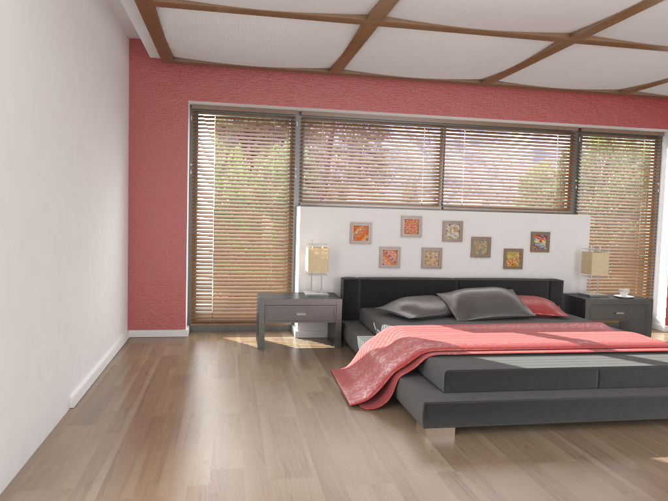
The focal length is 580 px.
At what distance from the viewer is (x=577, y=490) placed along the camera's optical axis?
8.10 feet

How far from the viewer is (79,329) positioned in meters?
3.49

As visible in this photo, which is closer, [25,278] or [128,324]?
[25,278]

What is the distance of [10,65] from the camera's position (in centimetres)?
233

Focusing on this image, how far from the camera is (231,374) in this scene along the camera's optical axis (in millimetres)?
4063

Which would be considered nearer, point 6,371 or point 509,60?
point 6,371

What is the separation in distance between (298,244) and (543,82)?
2.61 metres

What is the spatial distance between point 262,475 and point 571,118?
4793mm

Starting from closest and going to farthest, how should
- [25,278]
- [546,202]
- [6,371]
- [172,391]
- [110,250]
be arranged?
[6,371] < [25,278] < [172,391] < [110,250] < [546,202]

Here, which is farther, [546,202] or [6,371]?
[546,202]

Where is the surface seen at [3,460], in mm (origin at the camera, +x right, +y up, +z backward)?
(-1318, -839, -2324)

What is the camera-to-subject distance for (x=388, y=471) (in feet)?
8.51

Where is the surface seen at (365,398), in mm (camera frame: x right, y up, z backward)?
(189, -878, -3453)

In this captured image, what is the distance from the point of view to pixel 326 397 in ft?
11.9

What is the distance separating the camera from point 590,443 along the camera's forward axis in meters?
2.99

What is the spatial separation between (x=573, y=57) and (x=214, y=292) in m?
3.61

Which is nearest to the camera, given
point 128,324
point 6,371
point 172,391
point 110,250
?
point 6,371

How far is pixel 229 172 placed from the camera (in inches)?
212

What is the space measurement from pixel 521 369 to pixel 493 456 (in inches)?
24.3

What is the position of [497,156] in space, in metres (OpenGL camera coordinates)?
(1.67, 0.96, -5.92)

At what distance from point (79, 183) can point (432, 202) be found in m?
3.45

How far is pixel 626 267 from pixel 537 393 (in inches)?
143

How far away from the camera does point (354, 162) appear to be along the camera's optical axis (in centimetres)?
559
